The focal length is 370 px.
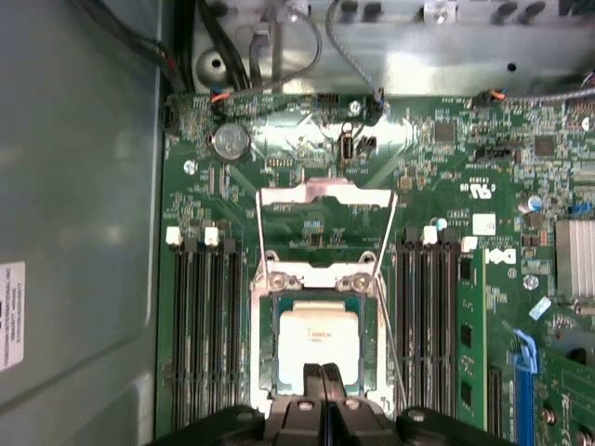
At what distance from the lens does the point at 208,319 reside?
20.5 centimetres

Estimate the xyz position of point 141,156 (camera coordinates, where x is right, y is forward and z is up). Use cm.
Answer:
(-8.1, 19.3, 3.8)

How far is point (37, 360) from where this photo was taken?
0.116m

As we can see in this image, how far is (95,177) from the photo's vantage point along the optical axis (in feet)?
0.488

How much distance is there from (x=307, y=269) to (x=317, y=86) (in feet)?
0.374

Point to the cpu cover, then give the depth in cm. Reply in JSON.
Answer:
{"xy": [325, 193], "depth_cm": 15.7}

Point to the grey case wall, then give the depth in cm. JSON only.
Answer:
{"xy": [74, 232], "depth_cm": 13.5}

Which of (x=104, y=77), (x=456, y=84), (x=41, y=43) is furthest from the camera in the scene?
(x=456, y=84)

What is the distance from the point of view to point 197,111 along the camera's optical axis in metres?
0.214

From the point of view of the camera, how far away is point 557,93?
0.228 meters

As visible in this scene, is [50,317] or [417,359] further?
[417,359]

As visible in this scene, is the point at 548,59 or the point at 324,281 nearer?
the point at 324,281

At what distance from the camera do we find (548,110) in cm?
21.3

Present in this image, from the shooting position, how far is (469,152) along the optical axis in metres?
0.212

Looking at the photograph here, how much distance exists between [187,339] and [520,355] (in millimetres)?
185

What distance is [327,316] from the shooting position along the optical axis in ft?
0.654

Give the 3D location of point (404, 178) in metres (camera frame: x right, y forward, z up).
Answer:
(0.062, 0.211, 0.028)

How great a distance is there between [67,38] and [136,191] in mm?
75

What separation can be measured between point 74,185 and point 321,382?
0.377 feet
